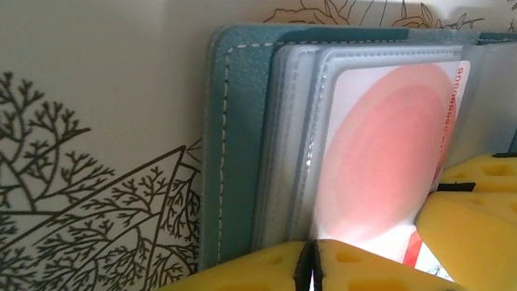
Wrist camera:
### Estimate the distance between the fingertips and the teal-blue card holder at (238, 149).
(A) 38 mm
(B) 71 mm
A

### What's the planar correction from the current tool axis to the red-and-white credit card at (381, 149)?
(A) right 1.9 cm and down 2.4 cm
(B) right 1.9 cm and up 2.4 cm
B

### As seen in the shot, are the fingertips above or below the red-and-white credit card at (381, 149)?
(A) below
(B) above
A

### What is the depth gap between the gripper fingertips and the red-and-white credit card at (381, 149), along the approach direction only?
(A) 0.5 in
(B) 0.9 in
A

